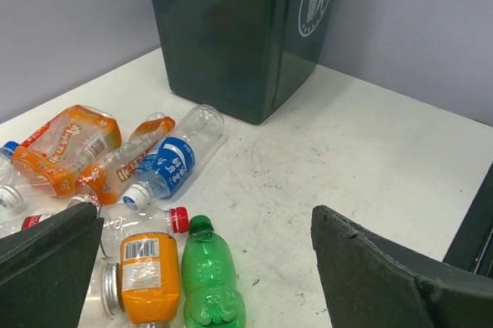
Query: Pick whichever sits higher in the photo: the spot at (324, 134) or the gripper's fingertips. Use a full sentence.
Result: In the photo, the spot at (324, 134) appears higher than the gripper's fingertips.
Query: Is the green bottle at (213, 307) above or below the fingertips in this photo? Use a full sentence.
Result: The green bottle at (213, 307) appears below the fingertips in the photo.
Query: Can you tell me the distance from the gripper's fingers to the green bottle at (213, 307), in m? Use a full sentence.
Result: The separation between the fingertips and the green bottle at (213, 307) measures 0.224 m.
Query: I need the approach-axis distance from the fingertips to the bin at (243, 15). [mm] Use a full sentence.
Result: The forward offset of the bin at (243, 15) from the gripper's fingertips along the gripper's axis is 402 mm.
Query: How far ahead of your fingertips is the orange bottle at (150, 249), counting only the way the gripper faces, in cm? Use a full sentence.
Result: In the pointing direction, the distance still to close between the jaws and the orange bottle at (150, 249) is 9.2 cm.
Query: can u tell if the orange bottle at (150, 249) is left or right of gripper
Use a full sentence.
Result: From the hand's current position, the orange bottle at (150, 249) is to the left.
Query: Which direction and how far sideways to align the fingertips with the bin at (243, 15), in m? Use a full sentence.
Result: Relative to the jaws, the side-to-side position of the bin at (243, 15) is 0.038 m right.
